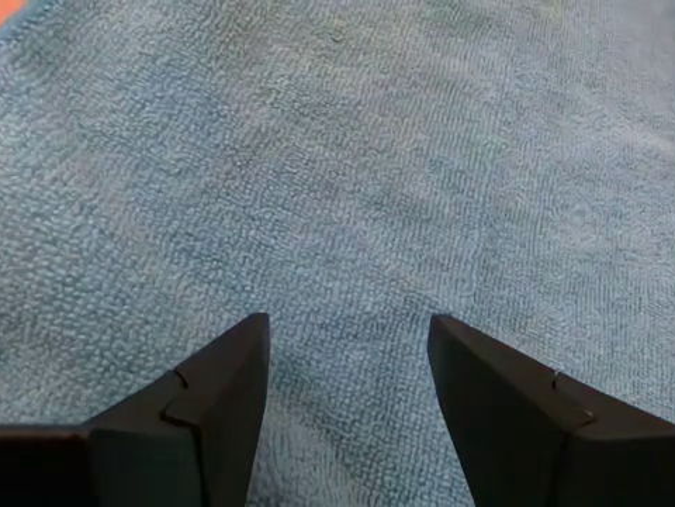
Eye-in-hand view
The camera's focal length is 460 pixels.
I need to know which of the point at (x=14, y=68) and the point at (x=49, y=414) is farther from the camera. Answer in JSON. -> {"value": "point at (x=14, y=68)"}
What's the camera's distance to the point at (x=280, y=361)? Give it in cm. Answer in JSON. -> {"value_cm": 11.3}
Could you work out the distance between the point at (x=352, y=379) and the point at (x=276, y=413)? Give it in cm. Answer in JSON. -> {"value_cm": 2.2}
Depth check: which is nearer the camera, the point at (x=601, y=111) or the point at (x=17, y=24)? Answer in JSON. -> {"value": "point at (x=17, y=24)"}
